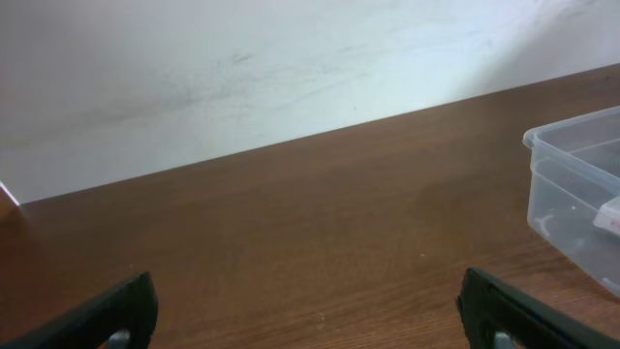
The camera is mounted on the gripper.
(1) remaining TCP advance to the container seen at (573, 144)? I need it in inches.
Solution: 8.0 in.
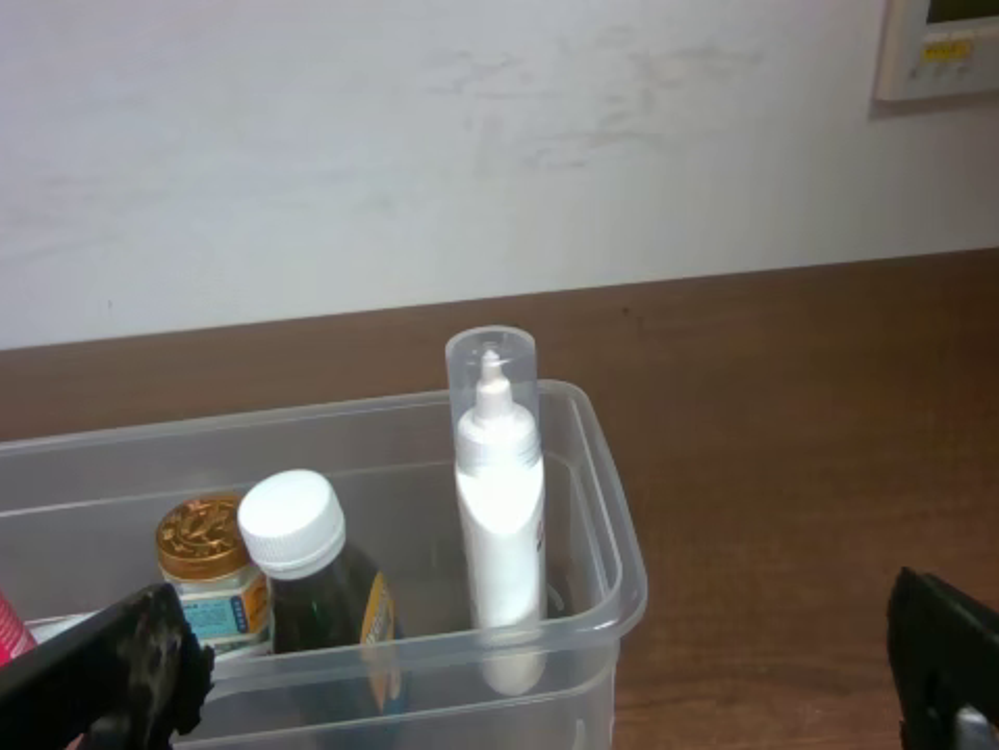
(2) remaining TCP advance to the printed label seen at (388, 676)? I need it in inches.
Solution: 2.5 in.
